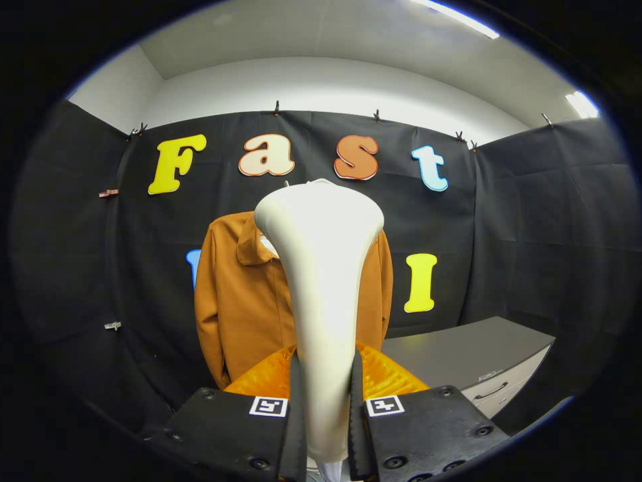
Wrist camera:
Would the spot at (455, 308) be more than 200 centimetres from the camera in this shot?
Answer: no
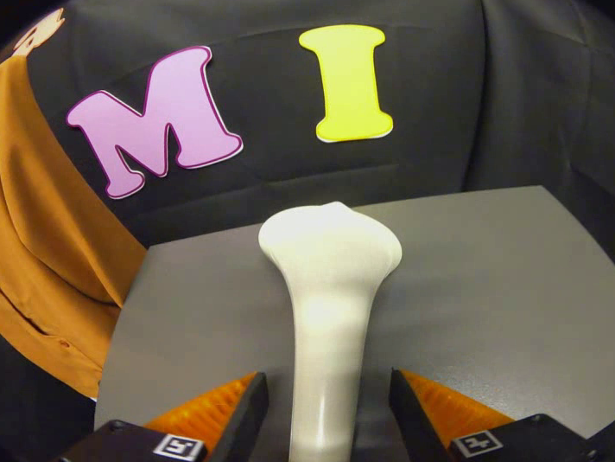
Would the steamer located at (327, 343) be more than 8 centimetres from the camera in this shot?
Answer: yes
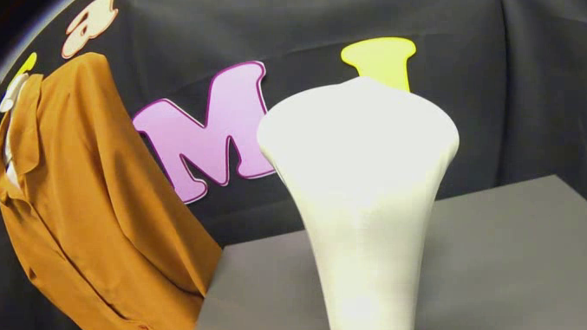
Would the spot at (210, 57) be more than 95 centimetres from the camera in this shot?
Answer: no
